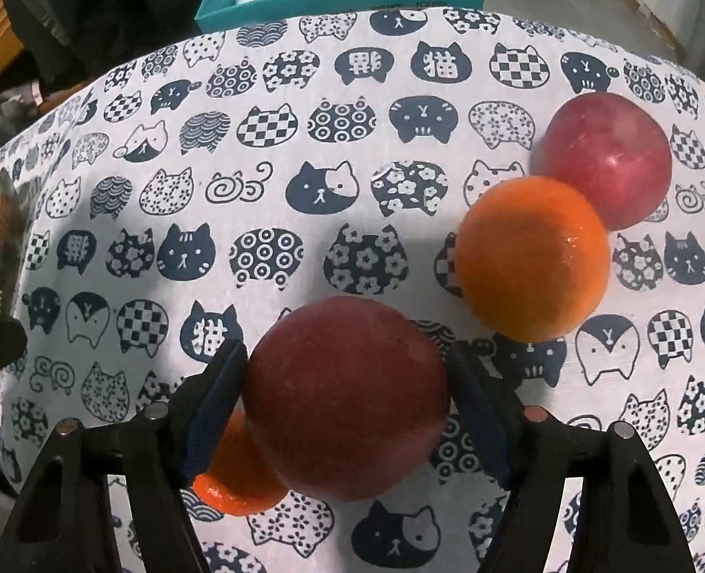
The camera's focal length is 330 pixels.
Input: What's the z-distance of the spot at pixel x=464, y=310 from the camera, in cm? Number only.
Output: 15.1
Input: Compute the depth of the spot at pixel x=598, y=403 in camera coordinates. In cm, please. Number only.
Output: 12.5
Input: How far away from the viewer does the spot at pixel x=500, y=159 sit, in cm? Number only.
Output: 16.5
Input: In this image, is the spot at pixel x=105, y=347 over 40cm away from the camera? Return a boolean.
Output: False
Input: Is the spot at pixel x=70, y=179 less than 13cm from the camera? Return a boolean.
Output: False
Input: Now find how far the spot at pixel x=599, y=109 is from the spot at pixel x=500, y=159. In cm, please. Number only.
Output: 6.8
